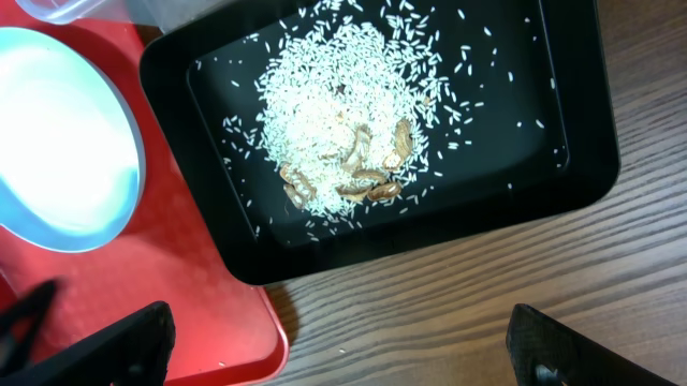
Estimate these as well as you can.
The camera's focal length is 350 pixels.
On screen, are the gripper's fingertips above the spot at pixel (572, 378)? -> yes
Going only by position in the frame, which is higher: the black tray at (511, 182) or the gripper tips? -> the black tray at (511, 182)
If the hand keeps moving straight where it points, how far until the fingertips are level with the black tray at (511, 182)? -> 0.159 metres
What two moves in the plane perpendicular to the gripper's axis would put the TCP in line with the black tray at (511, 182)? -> 0.122 metres right, then 0.027 metres down
